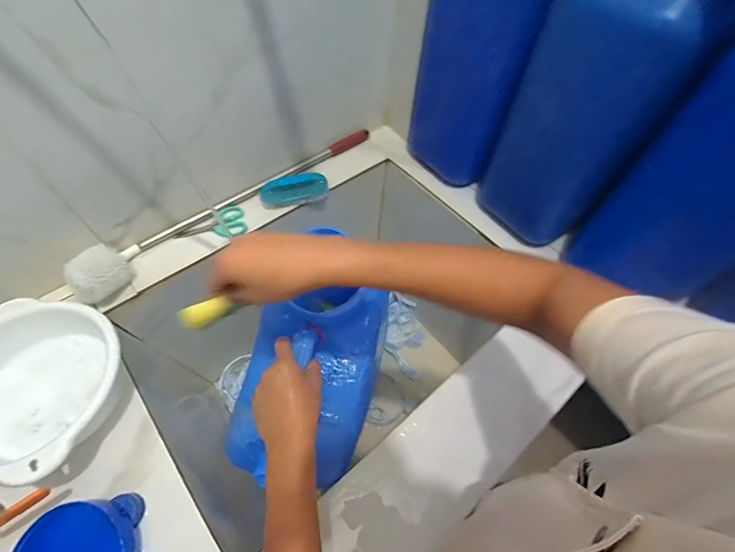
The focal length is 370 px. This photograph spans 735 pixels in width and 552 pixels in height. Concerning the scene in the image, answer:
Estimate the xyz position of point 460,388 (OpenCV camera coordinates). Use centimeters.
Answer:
(13.1, 15.9, 52.6)

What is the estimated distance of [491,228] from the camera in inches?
27.15

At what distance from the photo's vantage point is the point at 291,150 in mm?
699

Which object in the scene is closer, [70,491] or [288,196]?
[70,491]

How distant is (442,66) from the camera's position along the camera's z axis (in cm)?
59.4

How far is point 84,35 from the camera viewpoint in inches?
16.52

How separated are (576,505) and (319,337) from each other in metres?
0.308

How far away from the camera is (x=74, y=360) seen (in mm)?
506

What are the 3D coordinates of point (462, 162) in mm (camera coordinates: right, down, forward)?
(173, -208, 679)

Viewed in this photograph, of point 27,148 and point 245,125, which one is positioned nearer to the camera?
point 27,148

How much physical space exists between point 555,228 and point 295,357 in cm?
49.3

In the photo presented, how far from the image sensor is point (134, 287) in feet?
1.946

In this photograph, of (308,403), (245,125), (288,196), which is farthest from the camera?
(288,196)

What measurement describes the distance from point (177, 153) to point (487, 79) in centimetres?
48.3

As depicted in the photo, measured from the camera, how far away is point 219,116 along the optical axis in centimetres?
58.3

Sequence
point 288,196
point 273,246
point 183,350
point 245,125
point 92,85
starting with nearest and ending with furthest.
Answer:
point 273,246, point 92,85, point 245,125, point 288,196, point 183,350

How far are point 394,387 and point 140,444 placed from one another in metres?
0.586

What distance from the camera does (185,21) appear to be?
0.475 metres

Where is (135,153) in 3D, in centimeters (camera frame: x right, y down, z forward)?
(-32.9, -17.4, 53.0)

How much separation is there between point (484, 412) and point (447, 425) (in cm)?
5.4

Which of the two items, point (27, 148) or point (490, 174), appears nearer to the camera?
point (27, 148)

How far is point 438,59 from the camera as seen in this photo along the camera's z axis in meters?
0.591

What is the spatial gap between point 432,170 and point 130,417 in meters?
0.646
